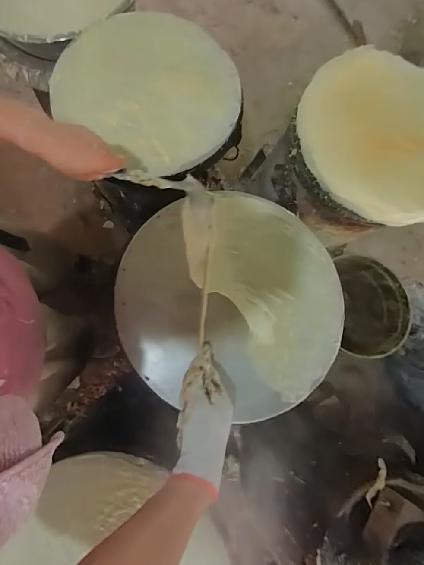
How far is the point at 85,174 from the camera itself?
41.9 centimetres

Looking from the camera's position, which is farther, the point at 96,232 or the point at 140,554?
the point at 96,232

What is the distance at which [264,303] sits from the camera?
1.914 feet

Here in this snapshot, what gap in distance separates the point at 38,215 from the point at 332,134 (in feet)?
3.87

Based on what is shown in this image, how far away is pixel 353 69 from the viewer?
26.30 inches

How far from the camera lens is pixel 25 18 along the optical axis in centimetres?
75.5

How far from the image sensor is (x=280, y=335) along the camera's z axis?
580mm

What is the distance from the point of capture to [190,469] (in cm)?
43.1

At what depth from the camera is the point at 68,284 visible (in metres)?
1.14

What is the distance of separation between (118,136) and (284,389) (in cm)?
53.6

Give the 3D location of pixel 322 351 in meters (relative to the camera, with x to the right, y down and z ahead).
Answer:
(0.175, 0.102, 0.588)

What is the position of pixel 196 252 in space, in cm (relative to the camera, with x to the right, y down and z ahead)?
(-3.1, -5.8, 54.3)

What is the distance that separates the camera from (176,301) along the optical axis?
577 millimetres

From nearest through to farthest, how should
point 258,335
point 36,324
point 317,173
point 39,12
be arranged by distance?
point 36,324
point 258,335
point 317,173
point 39,12

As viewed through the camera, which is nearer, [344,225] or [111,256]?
[344,225]

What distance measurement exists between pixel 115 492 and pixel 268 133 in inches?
56.55

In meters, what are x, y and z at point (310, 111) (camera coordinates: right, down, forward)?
(0.204, -0.368, 0.663)

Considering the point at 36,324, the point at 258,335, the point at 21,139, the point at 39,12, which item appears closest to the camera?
the point at 21,139

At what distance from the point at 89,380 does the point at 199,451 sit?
92.3 centimetres

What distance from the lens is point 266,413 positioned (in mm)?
566

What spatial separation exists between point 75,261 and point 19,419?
0.99 metres

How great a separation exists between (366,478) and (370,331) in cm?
52.1

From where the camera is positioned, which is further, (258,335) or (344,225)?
(344,225)
